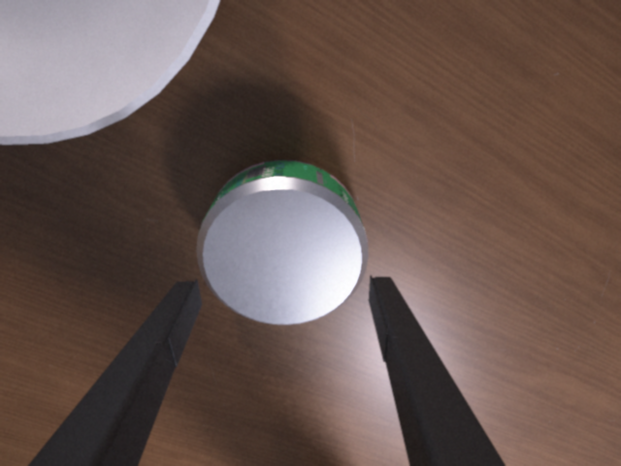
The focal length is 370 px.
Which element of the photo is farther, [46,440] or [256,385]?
[46,440]

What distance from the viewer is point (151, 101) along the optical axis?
0.177 metres

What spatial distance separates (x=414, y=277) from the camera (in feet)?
0.747

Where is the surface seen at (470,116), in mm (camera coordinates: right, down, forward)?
(80, -58, 184)

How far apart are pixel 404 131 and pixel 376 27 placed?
0.161 feet

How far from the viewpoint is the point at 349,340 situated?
0.250 m

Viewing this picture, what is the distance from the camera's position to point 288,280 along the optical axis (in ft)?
0.604

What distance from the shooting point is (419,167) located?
0.195 m

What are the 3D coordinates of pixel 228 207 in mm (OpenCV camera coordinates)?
(-37, -12, 165)

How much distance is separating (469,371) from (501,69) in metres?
0.202

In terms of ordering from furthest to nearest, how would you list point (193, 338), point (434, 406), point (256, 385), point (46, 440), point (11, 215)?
point (46, 440) > point (256, 385) > point (193, 338) > point (11, 215) > point (434, 406)

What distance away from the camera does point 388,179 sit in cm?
19.8

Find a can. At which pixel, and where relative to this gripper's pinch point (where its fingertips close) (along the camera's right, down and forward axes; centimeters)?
[282,244], offset (-0.4, -1.5, 4.1)

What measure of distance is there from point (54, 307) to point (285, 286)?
0.513 feet

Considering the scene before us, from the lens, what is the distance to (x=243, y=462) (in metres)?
0.311

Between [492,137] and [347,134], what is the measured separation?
0.244 ft

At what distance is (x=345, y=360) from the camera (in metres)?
0.259

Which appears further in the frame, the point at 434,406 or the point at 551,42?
the point at 551,42
